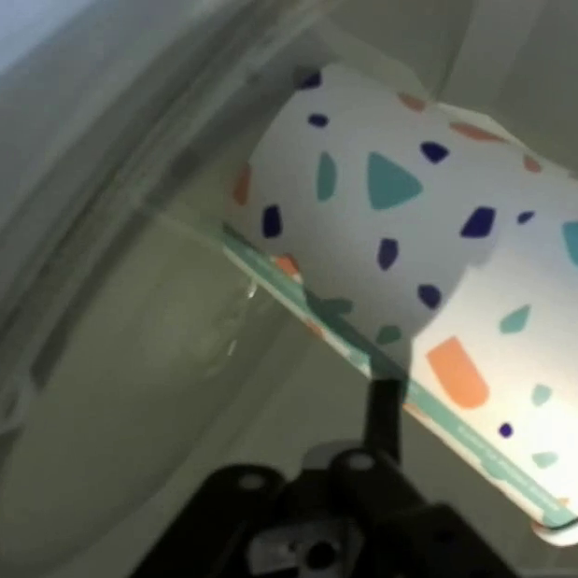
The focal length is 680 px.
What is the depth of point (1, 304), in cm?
12.0
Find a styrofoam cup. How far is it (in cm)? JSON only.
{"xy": [462, 252], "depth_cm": 14.3}
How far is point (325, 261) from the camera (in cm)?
15.5
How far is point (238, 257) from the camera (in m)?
0.177
